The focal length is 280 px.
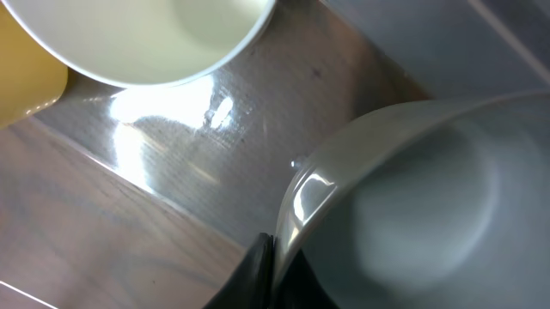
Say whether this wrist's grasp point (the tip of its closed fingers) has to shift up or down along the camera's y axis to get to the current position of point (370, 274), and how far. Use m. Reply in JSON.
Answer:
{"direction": "down", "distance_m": 0.020}

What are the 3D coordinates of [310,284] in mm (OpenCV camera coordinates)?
(8, 29, 60)

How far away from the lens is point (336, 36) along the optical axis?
150 mm

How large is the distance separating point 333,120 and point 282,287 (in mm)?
120

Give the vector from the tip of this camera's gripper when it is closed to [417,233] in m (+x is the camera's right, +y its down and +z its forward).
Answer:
(0.067, 0.002, 0.033)

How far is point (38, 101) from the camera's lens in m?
0.142

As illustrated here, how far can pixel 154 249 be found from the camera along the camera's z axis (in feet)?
0.686

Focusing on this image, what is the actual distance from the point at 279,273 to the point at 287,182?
0.386 ft

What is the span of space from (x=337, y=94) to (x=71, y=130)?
0.168 meters

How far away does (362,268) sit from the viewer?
0.415 feet

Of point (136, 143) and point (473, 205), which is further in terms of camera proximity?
point (136, 143)

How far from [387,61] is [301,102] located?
0.172ft

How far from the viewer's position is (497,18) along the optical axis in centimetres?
14.5

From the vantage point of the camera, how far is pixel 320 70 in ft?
0.514

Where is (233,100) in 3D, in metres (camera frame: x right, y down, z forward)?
(-0.023, -0.031, 0.165)

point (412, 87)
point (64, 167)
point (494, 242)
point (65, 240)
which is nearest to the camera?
point (494, 242)

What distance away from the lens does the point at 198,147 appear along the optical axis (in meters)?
0.177

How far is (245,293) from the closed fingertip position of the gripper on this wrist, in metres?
0.039

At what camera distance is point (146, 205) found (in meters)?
0.195

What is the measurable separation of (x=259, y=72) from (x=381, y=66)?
6.8cm

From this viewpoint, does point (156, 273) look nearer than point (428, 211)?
No

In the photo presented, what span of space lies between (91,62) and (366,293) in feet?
0.455

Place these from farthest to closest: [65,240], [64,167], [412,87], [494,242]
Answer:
[65,240], [64,167], [412,87], [494,242]

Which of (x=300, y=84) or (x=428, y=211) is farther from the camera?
(x=300, y=84)

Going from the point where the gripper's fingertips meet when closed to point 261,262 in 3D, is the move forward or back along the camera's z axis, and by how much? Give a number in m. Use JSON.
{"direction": "back", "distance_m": 0.024}

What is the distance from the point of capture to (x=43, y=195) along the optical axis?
197 mm

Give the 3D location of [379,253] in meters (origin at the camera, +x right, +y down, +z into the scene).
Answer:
(0.049, 0.046, 0.128)
